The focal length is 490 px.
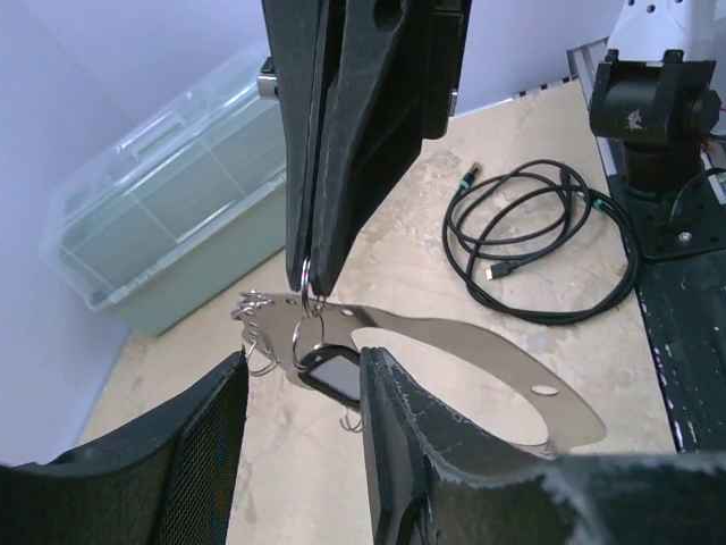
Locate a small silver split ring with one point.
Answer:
(306, 276)

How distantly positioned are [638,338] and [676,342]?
0.091 ft

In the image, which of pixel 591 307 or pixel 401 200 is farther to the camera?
pixel 401 200

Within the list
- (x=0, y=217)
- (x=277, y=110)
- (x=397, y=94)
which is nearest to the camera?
(x=397, y=94)

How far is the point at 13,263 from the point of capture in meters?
0.656

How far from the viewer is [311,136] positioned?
0.138 meters

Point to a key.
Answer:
(338, 375)

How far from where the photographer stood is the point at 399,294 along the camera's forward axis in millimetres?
572

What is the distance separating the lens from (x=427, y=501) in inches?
2.52

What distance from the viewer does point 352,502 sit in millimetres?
442

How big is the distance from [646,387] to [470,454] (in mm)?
392

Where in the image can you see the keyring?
[482, 354]

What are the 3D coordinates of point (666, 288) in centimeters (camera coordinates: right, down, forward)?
(26.6, 1.5, 44.1)

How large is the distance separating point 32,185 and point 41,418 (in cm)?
34.1

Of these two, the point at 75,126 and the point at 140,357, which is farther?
the point at 75,126

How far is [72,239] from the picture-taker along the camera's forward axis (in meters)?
0.594

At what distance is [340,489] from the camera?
45.4 centimetres

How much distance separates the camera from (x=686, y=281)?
0.436 metres

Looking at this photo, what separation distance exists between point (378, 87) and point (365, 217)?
0.046 metres

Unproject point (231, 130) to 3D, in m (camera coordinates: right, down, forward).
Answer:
(-0.161, -0.174, 0.588)
